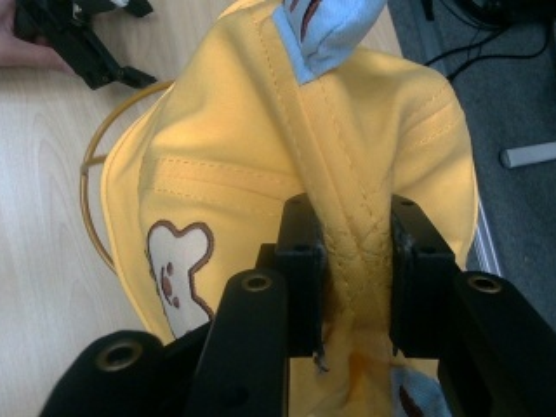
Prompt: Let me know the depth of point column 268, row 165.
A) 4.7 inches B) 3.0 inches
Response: A

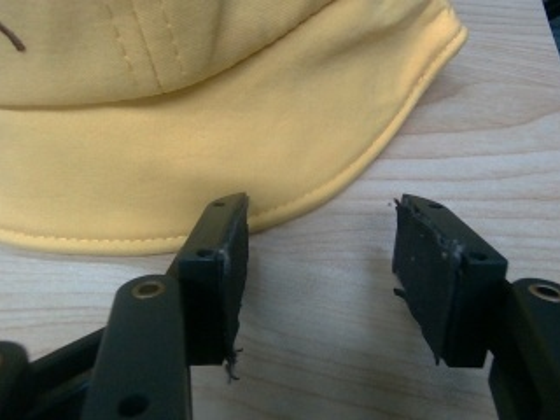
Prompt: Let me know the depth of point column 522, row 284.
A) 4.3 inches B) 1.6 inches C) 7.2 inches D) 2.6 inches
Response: D

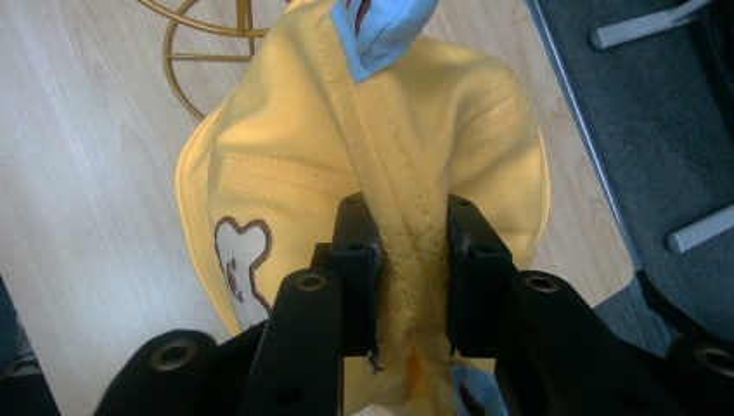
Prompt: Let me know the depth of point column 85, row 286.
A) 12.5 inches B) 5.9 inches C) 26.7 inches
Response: A

